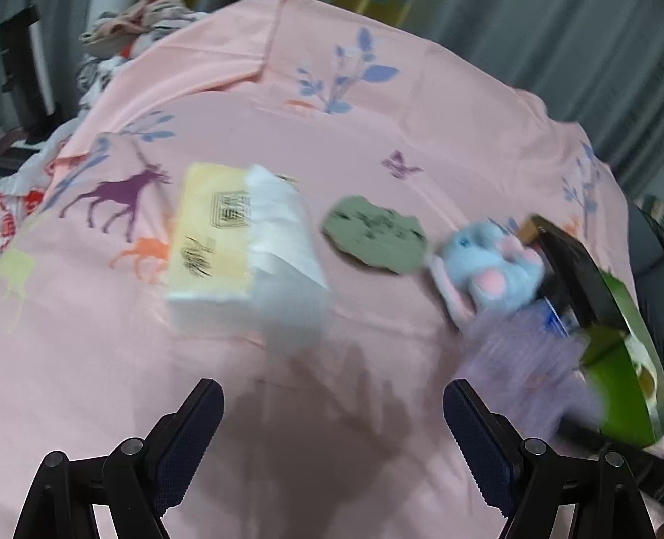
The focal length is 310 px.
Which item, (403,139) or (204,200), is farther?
(403,139)

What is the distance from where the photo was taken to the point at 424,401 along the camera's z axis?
202 mm

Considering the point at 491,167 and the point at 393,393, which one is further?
the point at 491,167

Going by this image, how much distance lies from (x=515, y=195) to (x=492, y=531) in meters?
0.58

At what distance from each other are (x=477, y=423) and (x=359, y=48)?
579 millimetres

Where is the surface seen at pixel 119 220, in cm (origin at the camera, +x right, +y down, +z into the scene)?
(-17.3, -4.4, 21.0)

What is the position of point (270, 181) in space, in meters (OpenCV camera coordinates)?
(-0.044, -0.063, 0.215)

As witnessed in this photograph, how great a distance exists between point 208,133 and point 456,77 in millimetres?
461

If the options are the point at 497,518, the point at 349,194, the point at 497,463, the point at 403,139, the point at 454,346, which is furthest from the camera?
the point at 403,139

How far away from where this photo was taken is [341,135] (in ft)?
1.41

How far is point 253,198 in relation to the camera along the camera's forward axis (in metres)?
0.20

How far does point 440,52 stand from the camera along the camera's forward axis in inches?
18.68

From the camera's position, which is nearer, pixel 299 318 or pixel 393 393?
pixel 299 318

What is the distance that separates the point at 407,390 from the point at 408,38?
0.59 meters

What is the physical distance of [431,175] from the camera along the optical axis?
0.45 meters

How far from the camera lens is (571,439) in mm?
108

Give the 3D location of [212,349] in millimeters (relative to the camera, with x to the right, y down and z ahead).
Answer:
(-75, 48, 179)

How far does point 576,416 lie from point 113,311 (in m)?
0.28

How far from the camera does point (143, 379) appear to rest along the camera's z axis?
14.9 centimetres

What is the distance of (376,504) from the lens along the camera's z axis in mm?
143

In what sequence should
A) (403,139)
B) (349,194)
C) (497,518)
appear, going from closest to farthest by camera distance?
(497,518)
(349,194)
(403,139)

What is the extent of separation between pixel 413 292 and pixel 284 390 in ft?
0.49

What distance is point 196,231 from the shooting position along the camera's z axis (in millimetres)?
169
